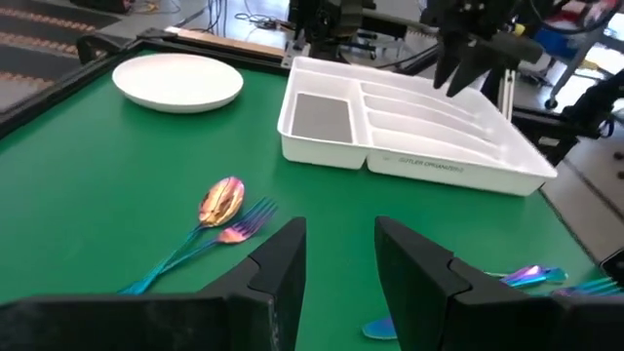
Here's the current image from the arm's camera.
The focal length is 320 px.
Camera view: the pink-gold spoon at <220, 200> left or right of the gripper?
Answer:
Left.
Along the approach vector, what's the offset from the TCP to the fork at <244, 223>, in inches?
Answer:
8.0 in.
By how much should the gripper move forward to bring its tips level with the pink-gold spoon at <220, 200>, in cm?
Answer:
20.8 cm.
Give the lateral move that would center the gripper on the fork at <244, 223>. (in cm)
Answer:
8.6 cm to the left.
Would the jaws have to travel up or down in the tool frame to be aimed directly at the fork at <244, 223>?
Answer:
Down.
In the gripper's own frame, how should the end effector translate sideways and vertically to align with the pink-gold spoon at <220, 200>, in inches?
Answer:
4.3 in to the left / 3.1 in down.
